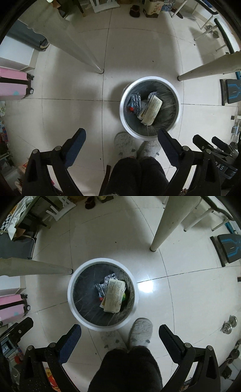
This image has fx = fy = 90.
I'd like the distance from the camera to point [143, 88]. Report lengths in cm.
Answer:
44.7 cm
How far is point [71, 125] from point [60, 132] (cm)?
Answer:
14.2 cm
Please tell me the depth of point [114, 104] as seen from the camera. Report lengths in cm.
Answer:
57.7 cm
If I'm looking through this camera, how far away is point [71, 125] (cm)?
Answer:
59.6 cm
Let me know the depth of point [60, 132]. Report lengths in cm.
Answer:
60.4 cm
